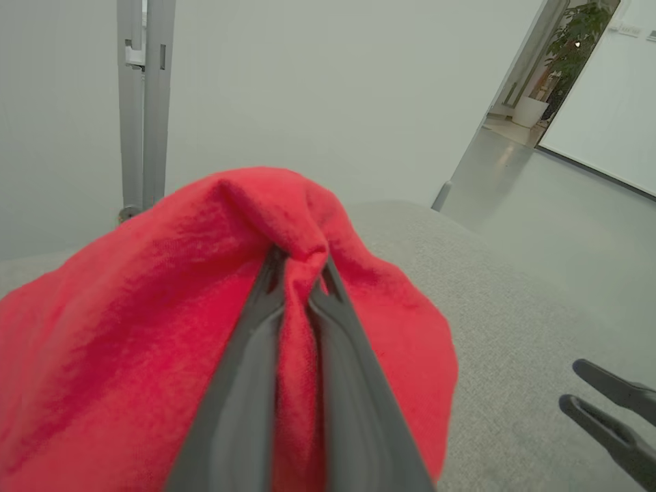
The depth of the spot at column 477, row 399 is 28.0 centimetres.
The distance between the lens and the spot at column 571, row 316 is 46.3 centimetres.
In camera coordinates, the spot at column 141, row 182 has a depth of 53.6 centimetres.
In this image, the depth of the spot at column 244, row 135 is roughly 61.4 centimetres.
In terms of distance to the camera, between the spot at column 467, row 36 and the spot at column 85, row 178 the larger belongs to the spot at column 467, row 36.
